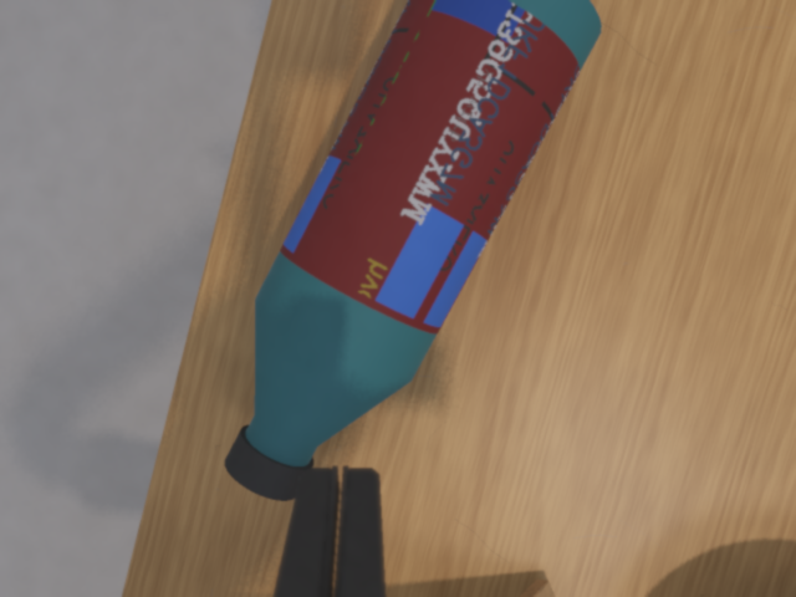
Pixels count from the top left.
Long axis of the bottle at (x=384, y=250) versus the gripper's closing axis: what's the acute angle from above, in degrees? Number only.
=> 61
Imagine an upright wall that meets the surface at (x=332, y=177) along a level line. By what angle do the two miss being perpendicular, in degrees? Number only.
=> 47
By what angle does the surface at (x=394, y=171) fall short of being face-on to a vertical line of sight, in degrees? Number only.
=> 8
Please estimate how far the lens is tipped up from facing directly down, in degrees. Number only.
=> 6
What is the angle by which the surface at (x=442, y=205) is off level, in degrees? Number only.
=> 26
